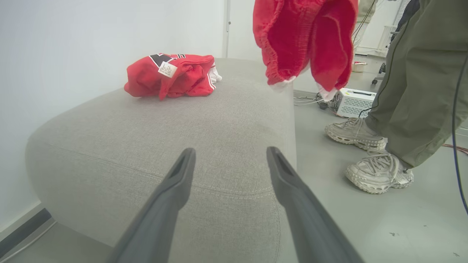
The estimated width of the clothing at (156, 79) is 9.6 cm.
